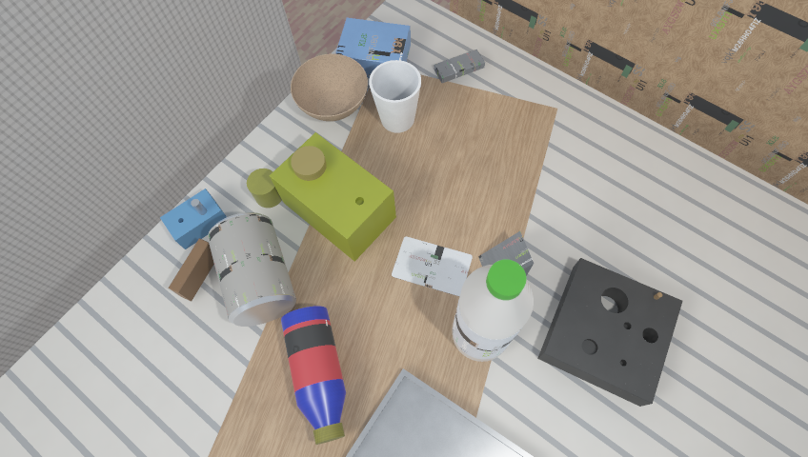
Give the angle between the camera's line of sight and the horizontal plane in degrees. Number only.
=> 67
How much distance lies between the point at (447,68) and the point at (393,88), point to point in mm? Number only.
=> 91
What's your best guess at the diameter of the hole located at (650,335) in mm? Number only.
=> 16
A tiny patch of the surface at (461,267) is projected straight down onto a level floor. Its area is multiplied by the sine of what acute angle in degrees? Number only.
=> 90
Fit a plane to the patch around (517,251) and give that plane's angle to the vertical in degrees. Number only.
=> 44
